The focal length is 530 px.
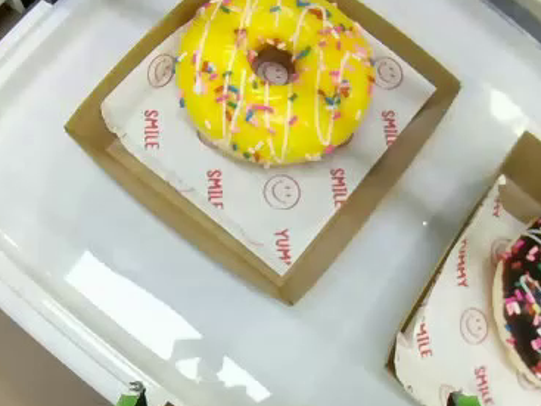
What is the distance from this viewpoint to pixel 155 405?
0.214m

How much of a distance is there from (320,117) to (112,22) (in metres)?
0.131

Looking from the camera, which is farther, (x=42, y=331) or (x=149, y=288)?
(x=149, y=288)

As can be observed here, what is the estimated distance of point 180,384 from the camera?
9.14 inches

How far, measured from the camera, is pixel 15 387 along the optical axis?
0.753 ft

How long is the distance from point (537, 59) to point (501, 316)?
164 mm

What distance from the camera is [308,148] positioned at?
0.243 meters

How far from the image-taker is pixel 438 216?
27.0 cm

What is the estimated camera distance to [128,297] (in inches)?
9.54

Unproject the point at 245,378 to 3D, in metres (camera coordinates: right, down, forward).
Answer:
(-0.012, 0.081, 0.238)

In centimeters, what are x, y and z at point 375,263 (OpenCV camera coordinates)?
(5.2, 2.9, 26.0)

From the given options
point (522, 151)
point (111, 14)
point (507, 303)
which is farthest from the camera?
point (111, 14)

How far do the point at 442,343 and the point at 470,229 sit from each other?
6.0 centimetres

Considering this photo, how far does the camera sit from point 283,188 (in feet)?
0.869

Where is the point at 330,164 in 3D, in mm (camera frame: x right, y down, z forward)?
(30, -20, 271)

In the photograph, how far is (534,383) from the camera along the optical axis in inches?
9.38

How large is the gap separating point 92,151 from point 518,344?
0.725 feet

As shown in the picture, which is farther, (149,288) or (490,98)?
(490,98)

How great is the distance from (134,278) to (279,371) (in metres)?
0.081

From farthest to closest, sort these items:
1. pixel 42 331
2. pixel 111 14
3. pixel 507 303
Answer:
pixel 111 14 > pixel 507 303 > pixel 42 331

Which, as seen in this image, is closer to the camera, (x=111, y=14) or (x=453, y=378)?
(x=453, y=378)

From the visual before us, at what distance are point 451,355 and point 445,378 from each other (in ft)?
0.039

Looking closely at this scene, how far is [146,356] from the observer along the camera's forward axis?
234mm
